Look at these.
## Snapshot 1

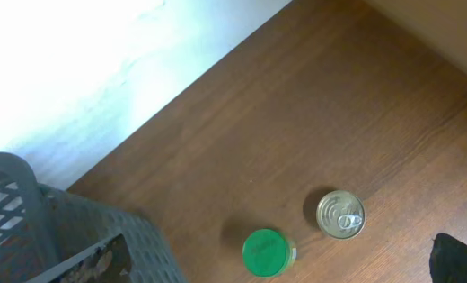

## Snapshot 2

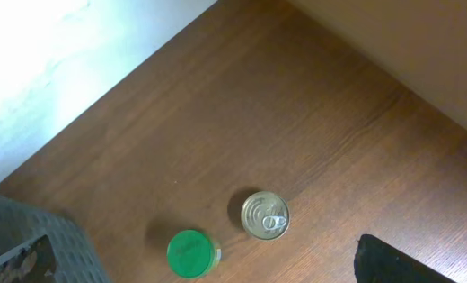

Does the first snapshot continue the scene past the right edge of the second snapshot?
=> No
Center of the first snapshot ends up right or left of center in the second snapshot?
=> Left
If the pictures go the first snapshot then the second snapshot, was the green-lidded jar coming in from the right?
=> Yes
